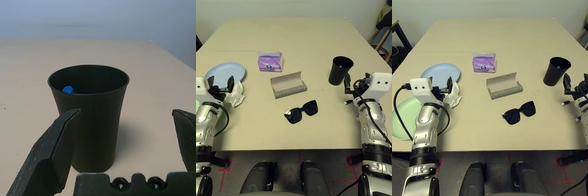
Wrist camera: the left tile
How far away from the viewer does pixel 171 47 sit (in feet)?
4.78

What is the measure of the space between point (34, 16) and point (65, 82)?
4.462 feet

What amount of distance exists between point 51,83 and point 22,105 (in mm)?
209

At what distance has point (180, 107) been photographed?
13.77 inches

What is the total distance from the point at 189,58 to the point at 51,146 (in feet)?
5.55

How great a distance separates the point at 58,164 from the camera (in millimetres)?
87

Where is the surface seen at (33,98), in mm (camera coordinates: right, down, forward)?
(-140, 0, 388)

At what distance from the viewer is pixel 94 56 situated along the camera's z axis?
2.291 ft

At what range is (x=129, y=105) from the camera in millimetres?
355

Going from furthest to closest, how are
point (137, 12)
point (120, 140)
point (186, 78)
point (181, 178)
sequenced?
point (137, 12) > point (186, 78) > point (120, 140) > point (181, 178)

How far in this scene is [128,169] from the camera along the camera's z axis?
8.51 inches

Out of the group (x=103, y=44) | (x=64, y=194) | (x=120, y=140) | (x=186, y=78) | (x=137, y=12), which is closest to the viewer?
(x=64, y=194)

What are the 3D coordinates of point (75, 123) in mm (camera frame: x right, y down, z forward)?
(-15, 17, 118)

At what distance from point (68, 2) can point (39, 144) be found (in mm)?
1420

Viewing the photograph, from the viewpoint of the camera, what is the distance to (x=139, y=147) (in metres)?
0.25

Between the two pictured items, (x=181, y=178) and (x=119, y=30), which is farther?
(x=119, y=30)

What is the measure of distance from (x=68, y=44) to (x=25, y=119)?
680 millimetres

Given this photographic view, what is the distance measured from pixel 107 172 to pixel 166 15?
1.44 m

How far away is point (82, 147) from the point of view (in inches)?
7.35

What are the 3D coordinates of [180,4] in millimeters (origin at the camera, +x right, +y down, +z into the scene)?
(630, -719, 1289)

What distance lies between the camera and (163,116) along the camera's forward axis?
31.9cm

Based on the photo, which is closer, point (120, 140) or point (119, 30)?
point (120, 140)

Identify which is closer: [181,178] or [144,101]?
[181,178]
